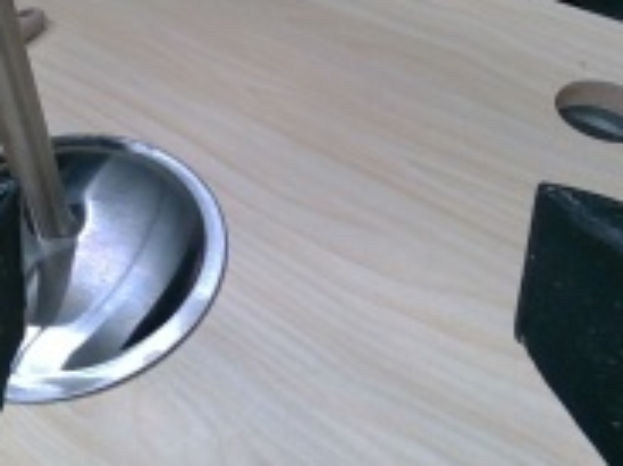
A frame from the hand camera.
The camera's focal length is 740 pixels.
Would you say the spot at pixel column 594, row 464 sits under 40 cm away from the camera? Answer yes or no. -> Yes
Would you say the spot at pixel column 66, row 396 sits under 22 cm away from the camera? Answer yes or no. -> No
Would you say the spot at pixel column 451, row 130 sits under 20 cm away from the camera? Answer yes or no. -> No
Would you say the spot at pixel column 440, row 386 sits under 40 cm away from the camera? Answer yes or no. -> Yes
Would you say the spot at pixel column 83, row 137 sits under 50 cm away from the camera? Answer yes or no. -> Yes
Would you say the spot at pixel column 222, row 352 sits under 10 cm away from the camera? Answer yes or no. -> No
